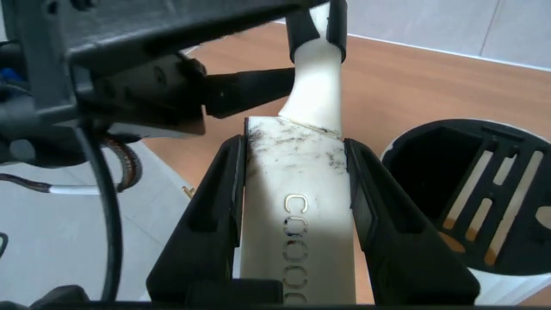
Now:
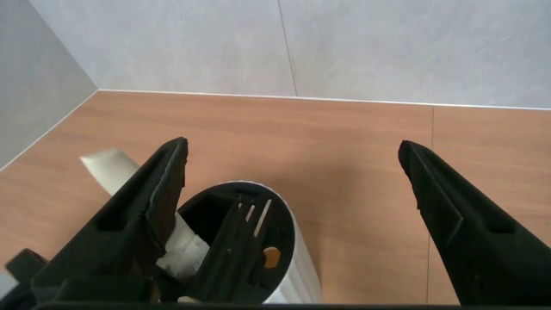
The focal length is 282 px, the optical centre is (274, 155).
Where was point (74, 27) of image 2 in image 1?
out of view
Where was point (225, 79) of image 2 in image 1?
[394, 18]
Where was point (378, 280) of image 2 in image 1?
out of view
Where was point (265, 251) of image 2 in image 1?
[540, 207]
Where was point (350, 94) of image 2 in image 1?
out of view
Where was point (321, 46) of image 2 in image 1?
out of view
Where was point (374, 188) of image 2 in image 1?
out of view
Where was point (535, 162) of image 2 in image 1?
out of view
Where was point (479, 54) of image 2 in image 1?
out of view
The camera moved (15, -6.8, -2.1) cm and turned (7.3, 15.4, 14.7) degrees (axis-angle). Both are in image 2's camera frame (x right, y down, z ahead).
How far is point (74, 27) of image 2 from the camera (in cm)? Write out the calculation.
Same point in image 1: out of view, so can't triangulate
Depth by eye ≈ 84.2 cm
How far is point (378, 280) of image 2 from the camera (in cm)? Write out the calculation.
Same point in image 1: out of view, so can't triangulate
Depth by eye ≈ 41.0 cm
